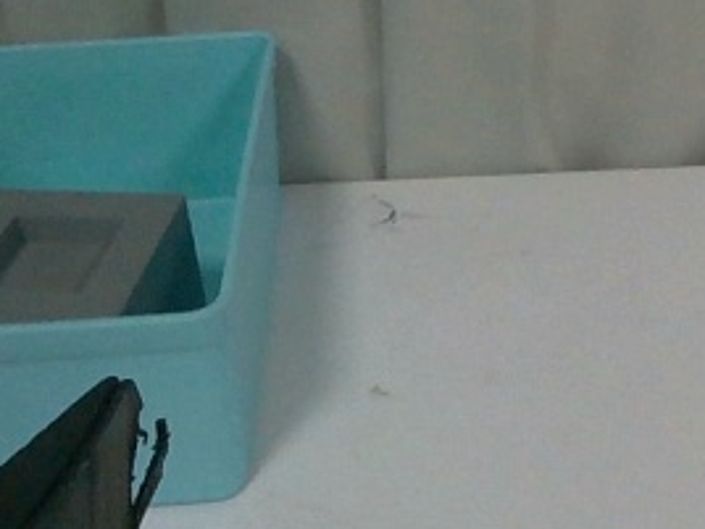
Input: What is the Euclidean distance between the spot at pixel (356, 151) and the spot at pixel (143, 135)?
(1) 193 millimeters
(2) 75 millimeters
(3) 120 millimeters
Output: (3)
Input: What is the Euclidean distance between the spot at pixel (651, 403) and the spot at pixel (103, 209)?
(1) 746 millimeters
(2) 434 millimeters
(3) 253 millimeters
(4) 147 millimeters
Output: (3)
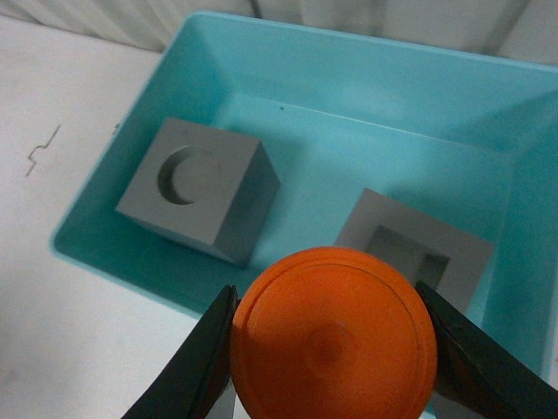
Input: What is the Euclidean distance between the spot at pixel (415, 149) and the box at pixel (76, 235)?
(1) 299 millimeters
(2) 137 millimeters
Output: (1)
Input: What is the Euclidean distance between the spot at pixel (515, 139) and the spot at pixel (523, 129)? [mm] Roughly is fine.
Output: 14 millimeters.
